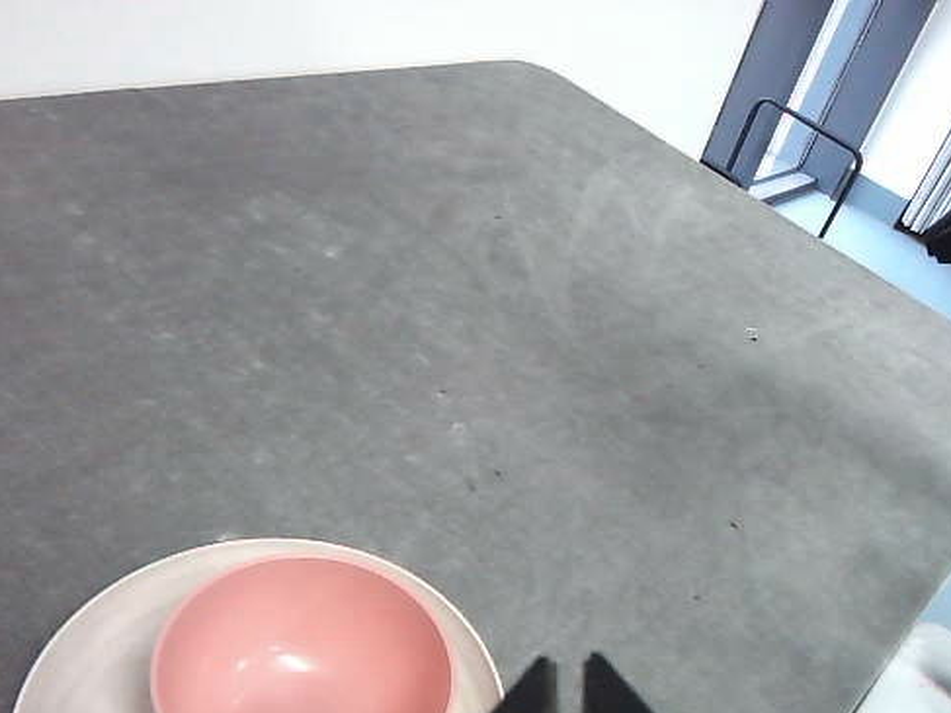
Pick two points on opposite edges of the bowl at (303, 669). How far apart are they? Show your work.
Actual span ≈ 12.5 cm
Opposite edges: (151, 686), (450, 686)
Span in pixels = 450 - 151 = 299 px
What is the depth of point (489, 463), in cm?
57.1
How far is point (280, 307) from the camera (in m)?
0.63
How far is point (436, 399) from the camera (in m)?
0.60
